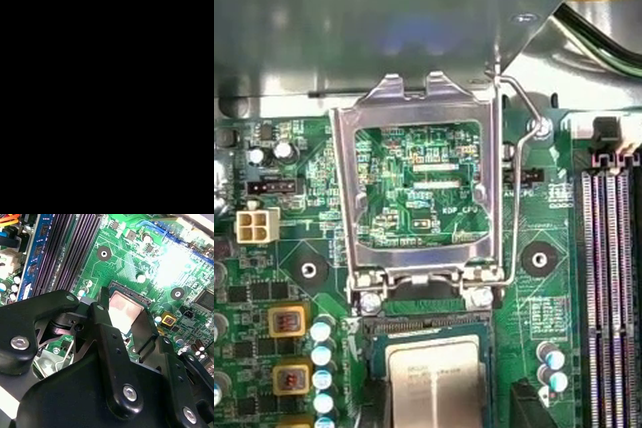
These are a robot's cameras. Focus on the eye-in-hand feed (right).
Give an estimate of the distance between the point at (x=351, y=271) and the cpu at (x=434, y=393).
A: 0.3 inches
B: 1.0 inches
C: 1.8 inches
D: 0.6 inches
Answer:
C
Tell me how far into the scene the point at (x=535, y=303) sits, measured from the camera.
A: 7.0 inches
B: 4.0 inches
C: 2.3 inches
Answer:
A
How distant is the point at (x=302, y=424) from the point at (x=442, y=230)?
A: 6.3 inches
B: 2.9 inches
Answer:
B
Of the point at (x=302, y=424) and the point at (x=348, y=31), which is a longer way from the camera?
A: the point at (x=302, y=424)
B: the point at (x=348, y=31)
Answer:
A
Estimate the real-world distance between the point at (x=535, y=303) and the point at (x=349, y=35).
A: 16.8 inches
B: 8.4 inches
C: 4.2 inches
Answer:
C
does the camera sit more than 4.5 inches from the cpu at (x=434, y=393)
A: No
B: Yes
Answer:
B
